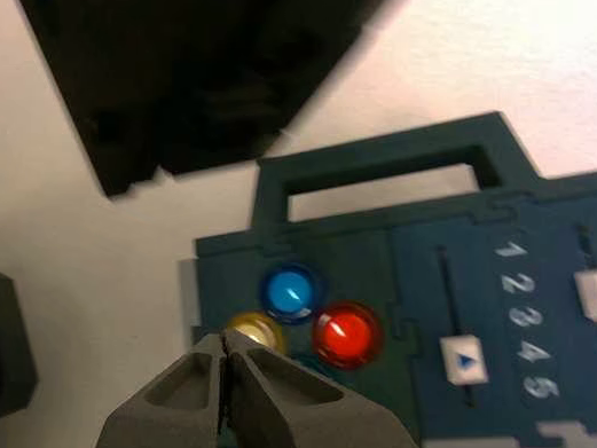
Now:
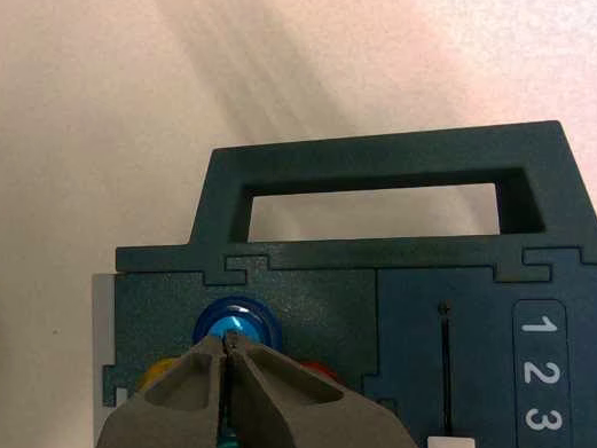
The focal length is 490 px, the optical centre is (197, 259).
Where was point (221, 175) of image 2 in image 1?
[267, 177]
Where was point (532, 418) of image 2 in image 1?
[516, 316]
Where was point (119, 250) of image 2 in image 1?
[197, 240]
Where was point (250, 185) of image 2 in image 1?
[289, 181]
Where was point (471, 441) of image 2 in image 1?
[474, 336]
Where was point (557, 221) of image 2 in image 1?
[510, 177]
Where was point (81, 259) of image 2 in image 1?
[154, 274]
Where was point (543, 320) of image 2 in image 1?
[513, 246]
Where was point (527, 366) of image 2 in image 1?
[507, 280]
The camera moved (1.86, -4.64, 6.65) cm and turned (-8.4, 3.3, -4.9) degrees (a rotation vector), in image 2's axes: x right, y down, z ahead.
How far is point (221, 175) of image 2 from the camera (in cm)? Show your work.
Match in image 1: (267, 177)
Lens distortion: small
Without the rotation = (267, 177) rotated by (8.4, -3.3, 4.9) degrees = (250, 107)
Disparity in y = 107 - 175 = -68 px
Pixels from centre = 107 - 259 = -152 px
Depth = (focal length * move down - pixels from centre * move ahead) / disparity = (490 * (-4.64) - (-152) * 6.65) / (-68) = (-2273.6 - (-1010.8)) / (-68) = -1262.8 / (-68) = 18.6 cm
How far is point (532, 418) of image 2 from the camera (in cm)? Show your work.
Match in image 1: (516, 316)
Lens distortion: small
Without the rotation = (516, 316) rotated by (8.4, -3.3, 4.9) degrees = (472, 268)
Disparity in y = 268 - 418 = -150 px
Pixels from centre = 268 - 259 = 9 px
Depth = (focal length * move down - pixels from centre * move ahead) / disparity = (490 * (-4.64) - 9 * 6.65) / (-150) = (-2273.6 - 59.85) / (-150) = -2333.45 / (-150) = 15.6 cm
